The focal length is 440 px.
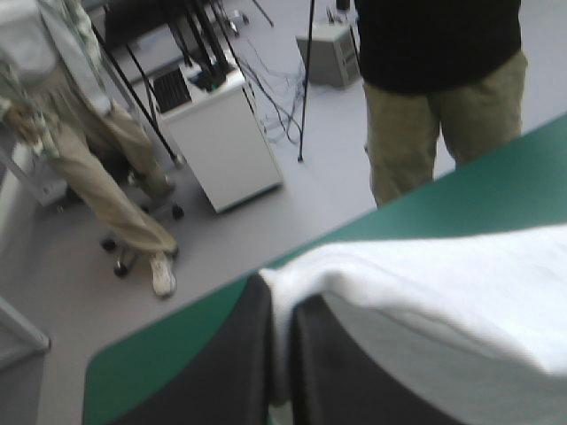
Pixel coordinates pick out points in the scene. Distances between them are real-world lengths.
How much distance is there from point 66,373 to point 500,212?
170.1cm

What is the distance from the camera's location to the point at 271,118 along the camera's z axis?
99.24 inches

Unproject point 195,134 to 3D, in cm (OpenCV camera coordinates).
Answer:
(-34.6, -23.2, 179.4)

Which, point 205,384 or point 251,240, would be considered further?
point 251,240

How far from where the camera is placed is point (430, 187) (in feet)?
2.553

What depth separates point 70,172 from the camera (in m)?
1.606

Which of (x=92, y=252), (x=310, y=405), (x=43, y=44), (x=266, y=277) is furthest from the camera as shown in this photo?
(x=92, y=252)

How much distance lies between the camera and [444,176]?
0.784 meters

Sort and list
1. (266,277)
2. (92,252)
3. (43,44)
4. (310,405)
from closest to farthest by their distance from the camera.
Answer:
(310,405)
(266,277)
(43,44)
(92,252)

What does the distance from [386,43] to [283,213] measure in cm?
114.6

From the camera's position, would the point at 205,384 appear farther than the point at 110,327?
No

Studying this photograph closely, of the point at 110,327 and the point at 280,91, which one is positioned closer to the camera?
the point at 110,327

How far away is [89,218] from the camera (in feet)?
8.153

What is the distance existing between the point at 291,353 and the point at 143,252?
190.9cm

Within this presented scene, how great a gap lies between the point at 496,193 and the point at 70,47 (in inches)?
54.88

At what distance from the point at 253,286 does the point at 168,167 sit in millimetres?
2559

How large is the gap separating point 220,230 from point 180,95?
62.0 cm

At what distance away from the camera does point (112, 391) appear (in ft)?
2.312

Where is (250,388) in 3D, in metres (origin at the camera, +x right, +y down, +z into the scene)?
(-0.005, 0.030, 0.067)

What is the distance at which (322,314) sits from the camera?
0.093 meters

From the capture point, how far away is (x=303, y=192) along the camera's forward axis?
6.441ft

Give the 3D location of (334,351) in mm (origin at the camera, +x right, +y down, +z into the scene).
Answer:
(10, 29, 79)

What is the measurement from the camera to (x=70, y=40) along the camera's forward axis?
1.477 meters
